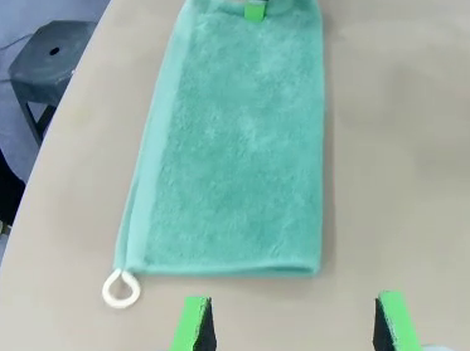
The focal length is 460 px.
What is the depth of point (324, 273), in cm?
35.4
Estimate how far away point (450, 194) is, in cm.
38.9
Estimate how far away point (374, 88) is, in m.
0.450
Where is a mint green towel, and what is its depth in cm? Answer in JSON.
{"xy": [226, 191], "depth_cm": 39.0}
